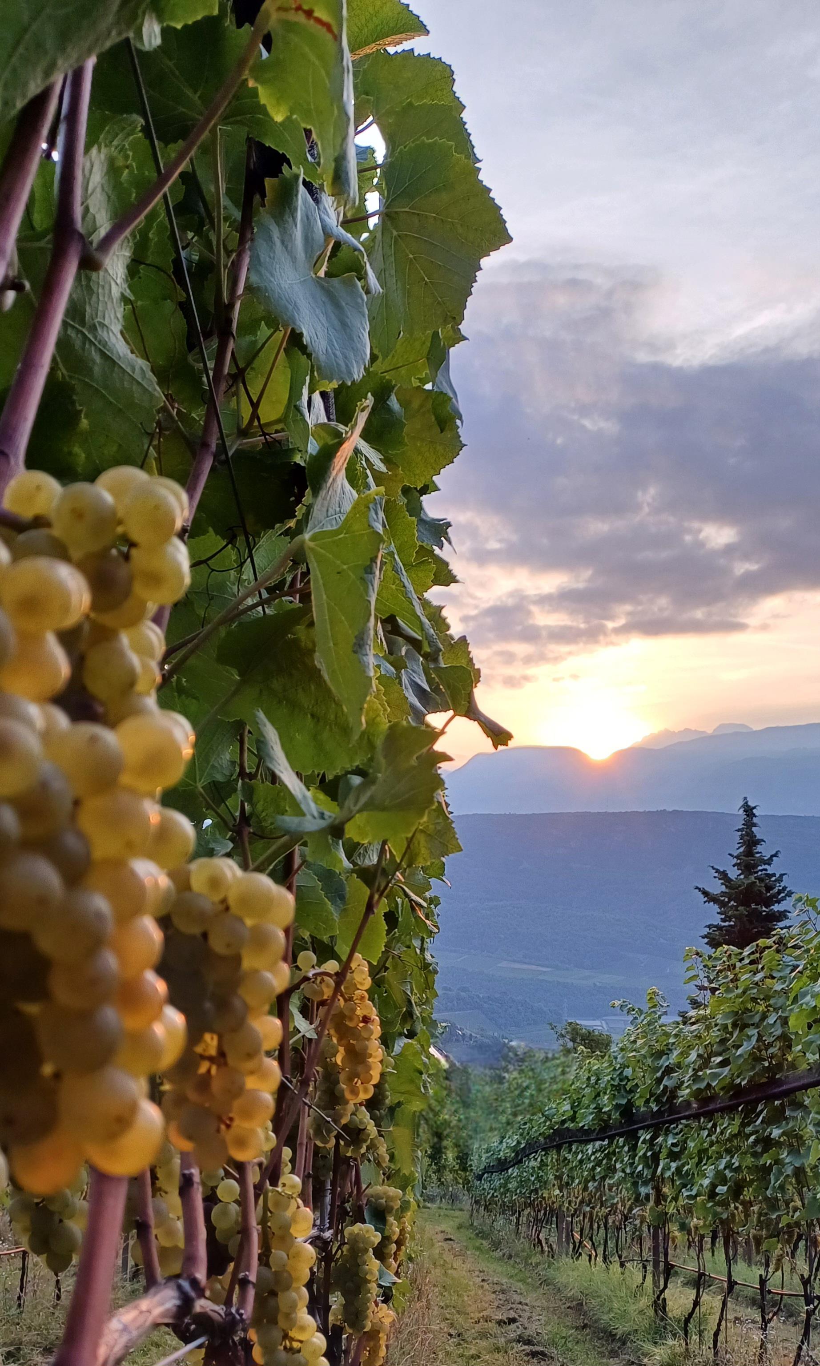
Which object, the grape stem at (328, 1010) or the vine stem at (193, 305), has more distance to the camera?
the grape stem
how far away is the vine stem at (193, 305) from the large vine leaf at (346, 600)
17.6 centimetres
what depth is the large vine leaf at (346, 600) at
58.4 centimetres
